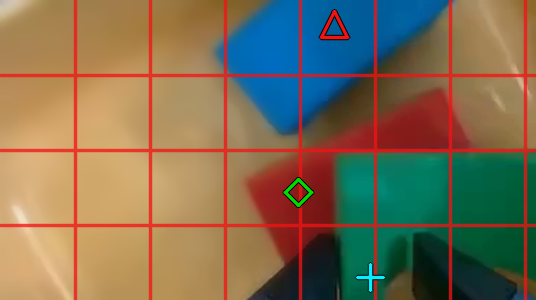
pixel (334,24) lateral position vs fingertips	0.011 meters to the left.
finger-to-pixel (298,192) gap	0.029 meters.
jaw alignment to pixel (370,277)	0.003 meters to the left; 0.004 meters down.
